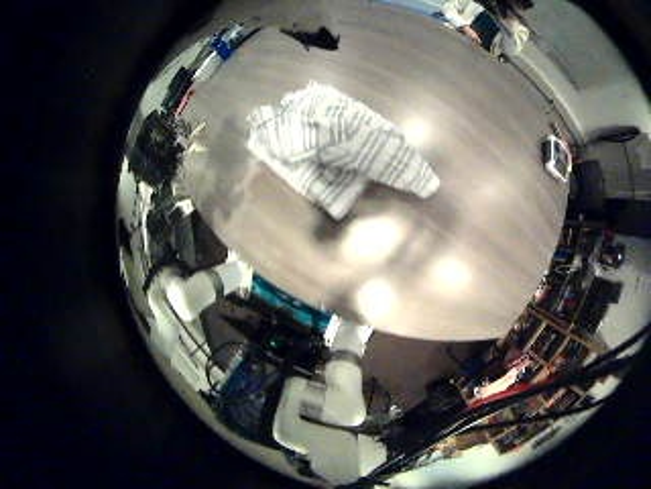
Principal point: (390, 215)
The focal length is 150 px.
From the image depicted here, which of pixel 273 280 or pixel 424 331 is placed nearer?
pixel 273 280

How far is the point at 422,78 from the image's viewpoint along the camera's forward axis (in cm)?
34.8

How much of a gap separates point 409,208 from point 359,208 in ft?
0.388

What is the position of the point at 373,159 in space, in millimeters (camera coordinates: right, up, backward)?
(-32, 100, -266)

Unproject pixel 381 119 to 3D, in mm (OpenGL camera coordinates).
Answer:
(-22, 224, -319)

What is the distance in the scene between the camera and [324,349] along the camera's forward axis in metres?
0.398

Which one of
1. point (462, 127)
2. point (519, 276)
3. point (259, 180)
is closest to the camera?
point (259, 180)

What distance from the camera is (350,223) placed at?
0.344m

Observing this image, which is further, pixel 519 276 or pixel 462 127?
pixel 519 276

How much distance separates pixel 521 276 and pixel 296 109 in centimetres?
81.9

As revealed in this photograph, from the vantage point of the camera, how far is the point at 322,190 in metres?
0.295

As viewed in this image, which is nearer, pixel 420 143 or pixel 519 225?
pixel 420 143

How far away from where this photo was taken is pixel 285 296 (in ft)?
1.360

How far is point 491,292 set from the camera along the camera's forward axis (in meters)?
0.393

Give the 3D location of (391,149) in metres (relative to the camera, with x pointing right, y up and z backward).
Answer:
(0.001, 0.122, -0.271)

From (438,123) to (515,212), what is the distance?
1.162 ft

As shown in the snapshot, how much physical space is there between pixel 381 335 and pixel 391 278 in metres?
1.264

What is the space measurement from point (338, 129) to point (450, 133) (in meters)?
0.283

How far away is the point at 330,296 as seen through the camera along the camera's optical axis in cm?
34.4

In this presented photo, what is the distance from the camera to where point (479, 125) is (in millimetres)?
369

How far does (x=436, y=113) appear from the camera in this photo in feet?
1.164

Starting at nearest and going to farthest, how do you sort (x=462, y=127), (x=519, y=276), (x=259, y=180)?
(x=259, y=180) < (x=462, y=127) < (x=519, y=276)

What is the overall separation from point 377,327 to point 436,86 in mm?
705
